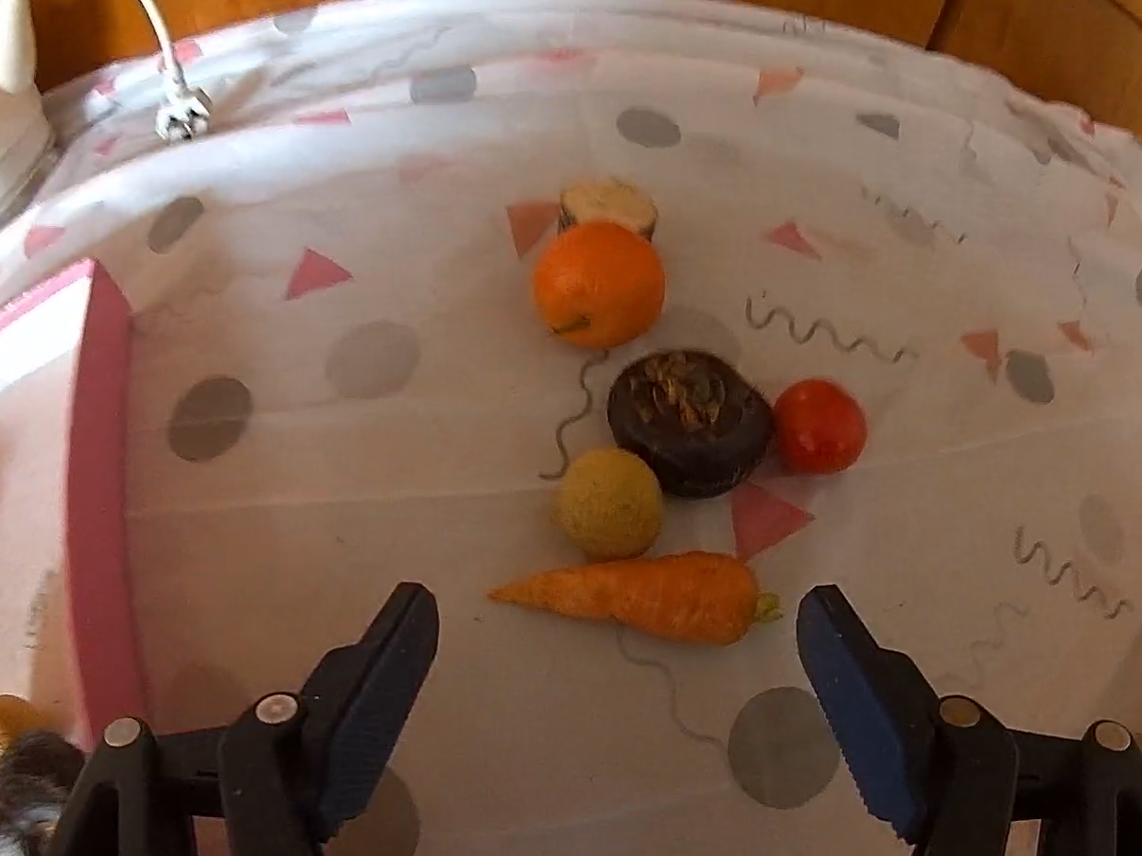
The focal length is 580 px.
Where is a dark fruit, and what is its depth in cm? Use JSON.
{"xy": [686, 412], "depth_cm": 14.7}
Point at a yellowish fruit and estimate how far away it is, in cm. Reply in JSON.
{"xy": [607, 507], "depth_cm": 13.4}
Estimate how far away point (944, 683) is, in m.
0.136
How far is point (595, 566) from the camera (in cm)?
13.5
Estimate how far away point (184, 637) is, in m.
0.115
